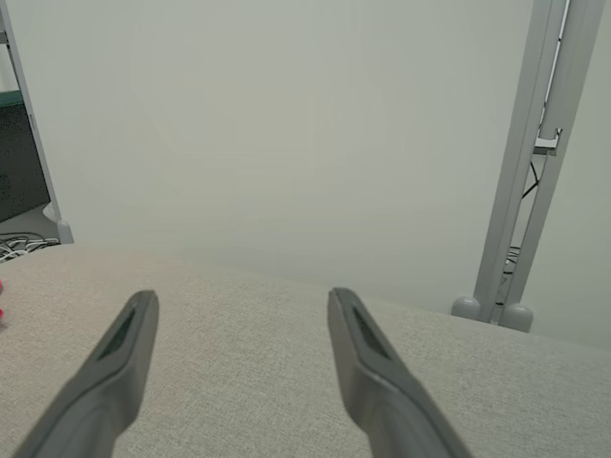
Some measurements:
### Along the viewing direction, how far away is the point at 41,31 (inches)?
Roughly 32.8 in.

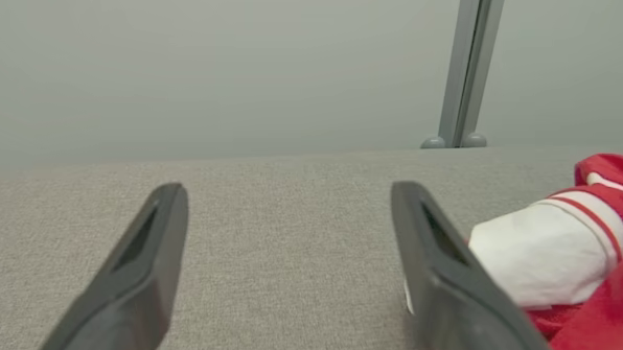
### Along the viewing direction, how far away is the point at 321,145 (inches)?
Roughly 32.1 in.

